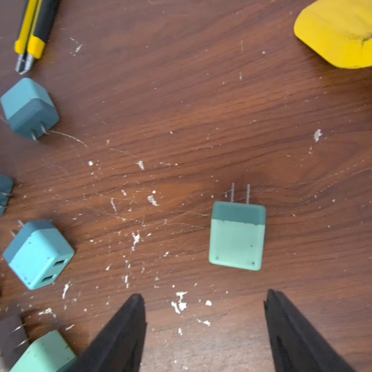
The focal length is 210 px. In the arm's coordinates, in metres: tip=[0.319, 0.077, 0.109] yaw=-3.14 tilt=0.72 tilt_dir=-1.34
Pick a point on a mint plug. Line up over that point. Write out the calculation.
Mint plug: at (237, 237)
Spot straight below the gripper: (220, 274)
Offset right in the picture: about 0.016 m
Offset up in the picture: about 0.031 m
Picture right, in the arm's axes = (cos(yaw), sin(yaw)) = (cos(-3.14), sin(-3.14)) = (-1.000, -0.002)
Picture up, in the arm's axes = (-sin(yaw), cos(yaw)) = (0.002, -1.000)
Move = offset right * picture right + offset up * picture up = 0.016 * (-1.000, -0.002) + 0.031 * (0.002, -1.000) = (-0.016, -0.031) m
Target = tip + move = (0.319, 0.077) + (-0.016, -0.031) = (0.303, 0.046) m
Length of the move = sqrt((-0.016)^2 + (-0.031)^2) = 0.035 m
Lined up before moving (within 0.02 m)? 0.035 >= 0.02, so no
